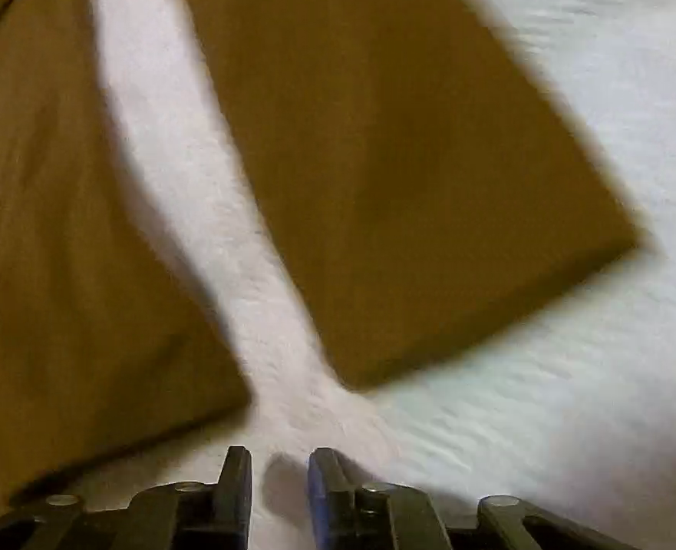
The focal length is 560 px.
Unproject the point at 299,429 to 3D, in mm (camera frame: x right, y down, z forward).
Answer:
(-11, 45, 158)

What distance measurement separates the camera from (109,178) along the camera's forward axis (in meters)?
0.217

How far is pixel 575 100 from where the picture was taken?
0.135 metres

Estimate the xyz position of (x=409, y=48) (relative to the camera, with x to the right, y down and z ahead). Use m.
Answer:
(0.023, -0.070, 0.161)

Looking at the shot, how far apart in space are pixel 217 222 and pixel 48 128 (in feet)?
0.424

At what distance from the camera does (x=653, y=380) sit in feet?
0.373

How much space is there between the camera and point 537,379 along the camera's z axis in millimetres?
127

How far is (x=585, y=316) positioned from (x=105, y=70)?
0.760ft

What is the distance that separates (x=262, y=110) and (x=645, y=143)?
12.3 centimetres

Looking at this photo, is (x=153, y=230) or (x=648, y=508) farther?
(x=153, y=230)

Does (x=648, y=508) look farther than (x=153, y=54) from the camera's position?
No

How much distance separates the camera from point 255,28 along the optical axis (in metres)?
0.192

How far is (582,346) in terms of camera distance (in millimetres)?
124

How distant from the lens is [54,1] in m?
0.277

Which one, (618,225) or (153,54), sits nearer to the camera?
(618,225)

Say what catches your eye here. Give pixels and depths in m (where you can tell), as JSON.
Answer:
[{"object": "brown garment", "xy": [11, 255]}, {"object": "bedspread", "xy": [625, 63], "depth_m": 0.129}]

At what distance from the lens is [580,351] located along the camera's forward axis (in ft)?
0.406

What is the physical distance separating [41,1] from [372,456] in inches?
12.92
